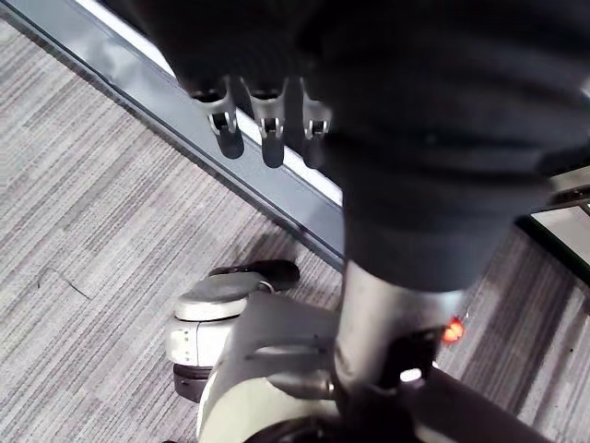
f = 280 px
Query: Say the depth of pixel column 419, row 197.
Result: about 2.5 in
Query: Which one is farther, camera-wise: pixel column 48, row 105 or pixel column 295, row 206?
Result: pixel column 48, row 105
Query: More than 42 in between the camera and the floor at pixel column 93, row 231? True or false?
Result: false
Query: Depth of pixel column 35, row 42 from the viewer?
Result: about 22.7 in
Query: Give the depth of pixel column 69, row 305 relative to the camera.
Result: about 20.4 in
Query: Camera-to-pixel column 28, row 293 range?
Result: about 20.0 in
Query: From the camera, how far is pixel column 20, row 288?
Result: about 20.0 in
